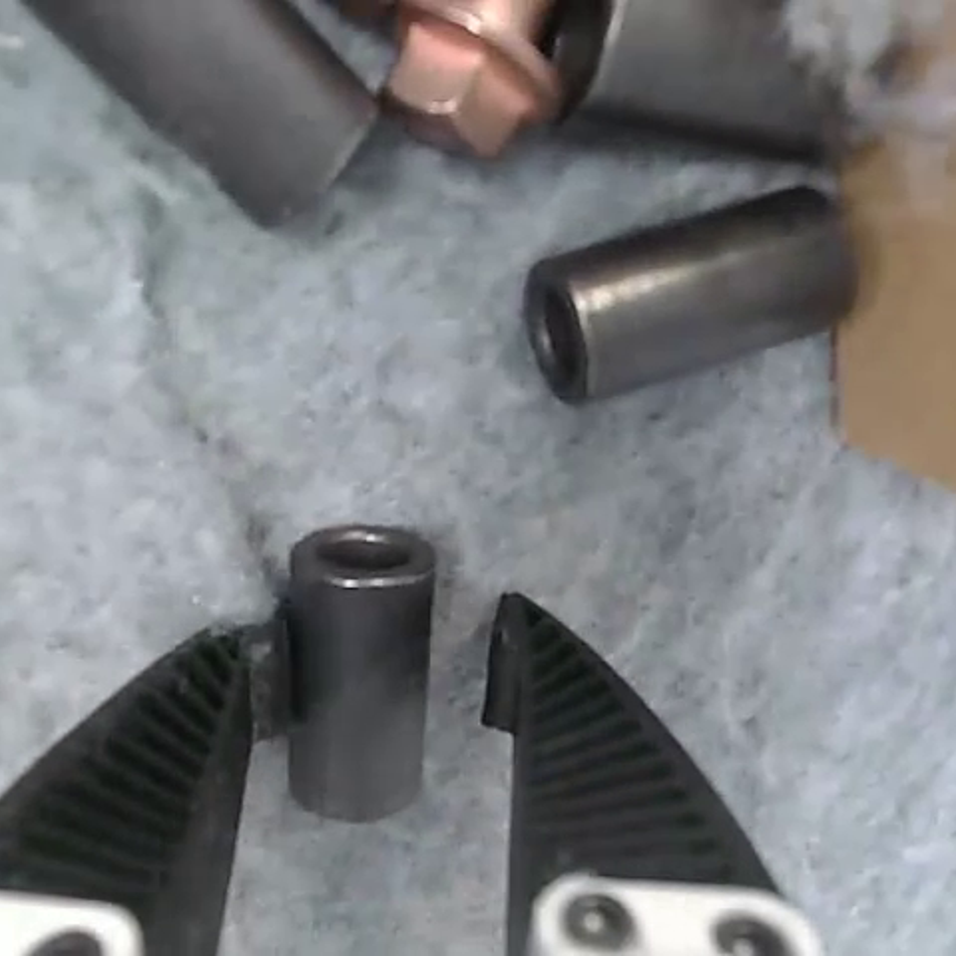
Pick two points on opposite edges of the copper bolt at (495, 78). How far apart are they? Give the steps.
Real size ≈ 1.8 cm
Edges: (389, 78), (556, 78)
Size in pixels = 556 − 389 = 167 px
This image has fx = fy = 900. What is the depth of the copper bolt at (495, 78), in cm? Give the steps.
Depth = focal length × real size ÷ size in pixels = 900 × 1.8 ÷ 167 = 9.7 cm
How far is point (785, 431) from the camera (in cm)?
13.2
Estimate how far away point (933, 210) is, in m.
0.10
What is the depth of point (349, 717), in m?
0.12
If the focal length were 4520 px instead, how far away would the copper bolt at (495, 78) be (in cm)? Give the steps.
Depth = focal length × real size ÷ size in pixels = 4520 × 1.8 ÷ 167 = 48.7 cm
